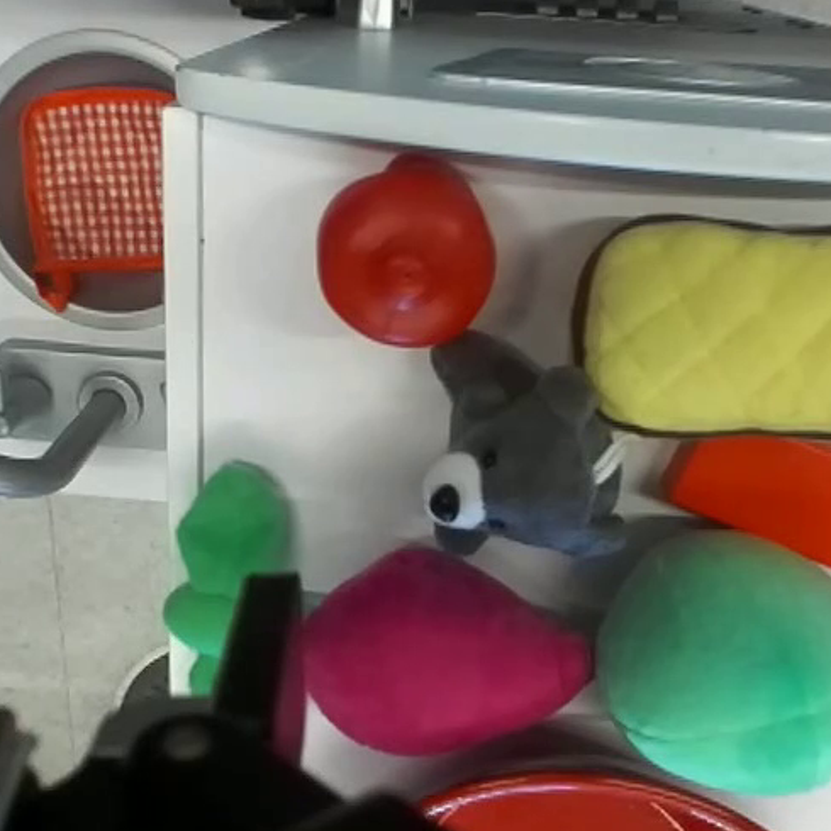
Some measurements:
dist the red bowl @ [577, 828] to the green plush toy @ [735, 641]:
11.3 cm
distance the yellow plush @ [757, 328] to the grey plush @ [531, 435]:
5.3 cm
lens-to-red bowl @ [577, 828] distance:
37.3 cm
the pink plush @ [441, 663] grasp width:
5.9 cm
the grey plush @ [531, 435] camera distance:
27.8 cm
